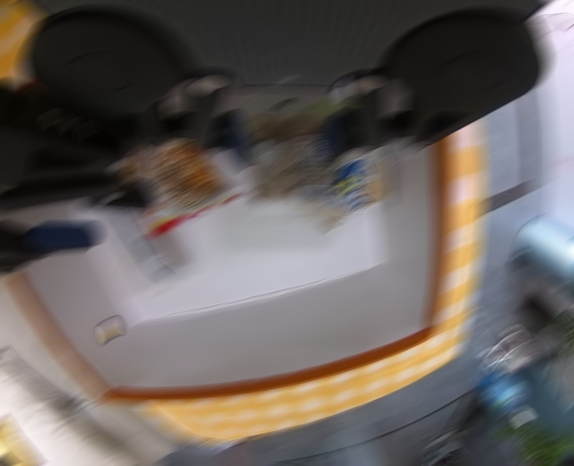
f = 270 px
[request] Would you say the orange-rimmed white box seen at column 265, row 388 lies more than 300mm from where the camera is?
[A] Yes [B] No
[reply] B
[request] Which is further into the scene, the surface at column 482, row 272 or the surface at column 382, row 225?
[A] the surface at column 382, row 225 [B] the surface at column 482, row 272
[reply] B
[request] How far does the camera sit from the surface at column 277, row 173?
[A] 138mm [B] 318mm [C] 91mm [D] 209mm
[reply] A
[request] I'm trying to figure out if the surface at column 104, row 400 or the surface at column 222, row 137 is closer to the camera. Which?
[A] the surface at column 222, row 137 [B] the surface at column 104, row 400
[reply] A
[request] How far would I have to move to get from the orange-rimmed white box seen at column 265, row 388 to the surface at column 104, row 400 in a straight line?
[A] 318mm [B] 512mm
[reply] B
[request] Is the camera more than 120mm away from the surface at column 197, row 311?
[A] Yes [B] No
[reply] A
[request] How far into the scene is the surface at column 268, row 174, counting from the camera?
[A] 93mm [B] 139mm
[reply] B
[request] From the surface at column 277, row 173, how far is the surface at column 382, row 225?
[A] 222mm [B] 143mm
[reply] B
